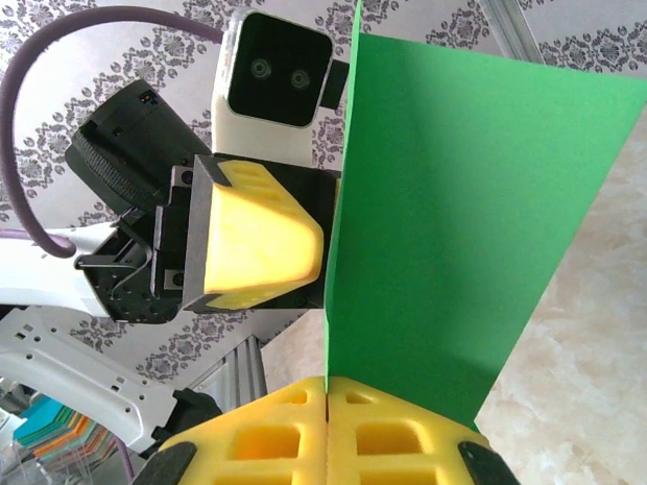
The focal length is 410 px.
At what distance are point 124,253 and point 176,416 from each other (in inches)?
9.99

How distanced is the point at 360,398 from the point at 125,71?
69.7 centimetres

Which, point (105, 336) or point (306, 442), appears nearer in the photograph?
point (306, 442)

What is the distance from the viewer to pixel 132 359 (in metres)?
0.77

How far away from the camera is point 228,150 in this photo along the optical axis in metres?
0.19

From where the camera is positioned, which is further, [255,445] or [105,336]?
[105,336]

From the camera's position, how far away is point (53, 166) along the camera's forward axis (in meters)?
0.64

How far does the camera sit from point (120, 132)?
0.22m

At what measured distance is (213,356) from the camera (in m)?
0.81

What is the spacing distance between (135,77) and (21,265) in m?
0.43

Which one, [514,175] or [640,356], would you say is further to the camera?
[640,356]

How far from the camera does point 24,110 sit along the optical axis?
0.61 m

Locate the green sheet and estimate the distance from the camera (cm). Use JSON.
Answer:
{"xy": [458, 219], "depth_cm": 9.8}

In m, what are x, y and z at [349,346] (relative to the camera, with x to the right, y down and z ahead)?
(0.007, 0.028, 0.112)

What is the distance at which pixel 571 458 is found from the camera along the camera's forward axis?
320 mm

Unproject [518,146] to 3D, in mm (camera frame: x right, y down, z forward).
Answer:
(43, -21, 91)

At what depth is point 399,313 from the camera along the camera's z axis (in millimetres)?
107
